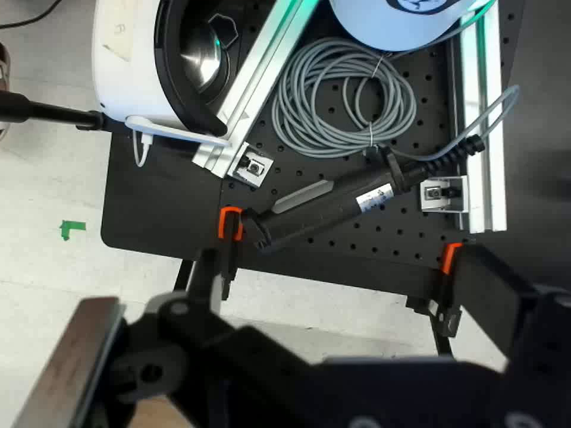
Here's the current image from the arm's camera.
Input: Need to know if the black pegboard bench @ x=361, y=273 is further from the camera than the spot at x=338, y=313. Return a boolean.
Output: False
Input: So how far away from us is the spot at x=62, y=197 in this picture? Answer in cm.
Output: 125.5 cm.
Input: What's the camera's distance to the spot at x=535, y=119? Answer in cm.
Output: 50.8 cm.
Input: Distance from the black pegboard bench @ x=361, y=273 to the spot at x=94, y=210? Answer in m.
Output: 0.983 m.
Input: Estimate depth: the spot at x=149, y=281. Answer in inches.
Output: 50.6 in.
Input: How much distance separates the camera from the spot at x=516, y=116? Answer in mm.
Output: 508 mm.
